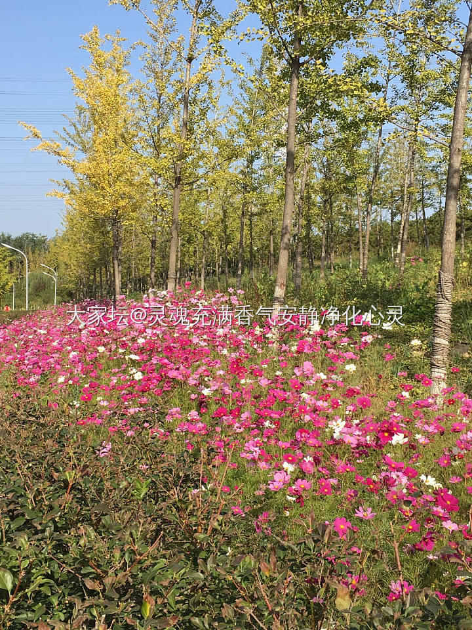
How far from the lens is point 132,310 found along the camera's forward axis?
946cm

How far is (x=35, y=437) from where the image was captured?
3.18 m

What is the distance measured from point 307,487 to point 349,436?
0.76m

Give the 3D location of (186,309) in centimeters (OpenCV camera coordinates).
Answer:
(-112, -13, 925)

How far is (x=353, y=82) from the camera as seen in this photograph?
687 cm

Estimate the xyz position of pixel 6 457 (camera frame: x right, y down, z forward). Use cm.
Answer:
(-154, 96, 276)

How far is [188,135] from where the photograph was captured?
13.2 m

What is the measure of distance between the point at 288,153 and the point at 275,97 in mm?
1884

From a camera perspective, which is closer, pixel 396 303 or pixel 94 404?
pixel 94 404

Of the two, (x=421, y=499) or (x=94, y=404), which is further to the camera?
(x=94, y=404)

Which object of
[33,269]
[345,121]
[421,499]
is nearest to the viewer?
[421,499]

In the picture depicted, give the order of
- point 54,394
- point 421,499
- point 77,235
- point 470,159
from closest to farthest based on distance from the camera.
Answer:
point 421,499 < point 54,394 < point 470,159 < point 77,235

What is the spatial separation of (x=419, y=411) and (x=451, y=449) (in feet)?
1.79

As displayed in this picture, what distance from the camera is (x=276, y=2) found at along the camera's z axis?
7.51 metres

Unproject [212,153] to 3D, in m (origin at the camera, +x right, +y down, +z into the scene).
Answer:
(-0.92, -6.42, 16.25)

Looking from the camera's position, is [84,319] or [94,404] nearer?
[94,404]

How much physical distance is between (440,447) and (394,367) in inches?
94.4

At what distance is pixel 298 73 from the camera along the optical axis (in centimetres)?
809

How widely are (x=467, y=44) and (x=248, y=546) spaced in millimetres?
6746

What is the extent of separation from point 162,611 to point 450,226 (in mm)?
5600

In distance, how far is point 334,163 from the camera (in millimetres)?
20016

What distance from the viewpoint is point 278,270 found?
8117 mm

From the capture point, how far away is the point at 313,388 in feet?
17.7
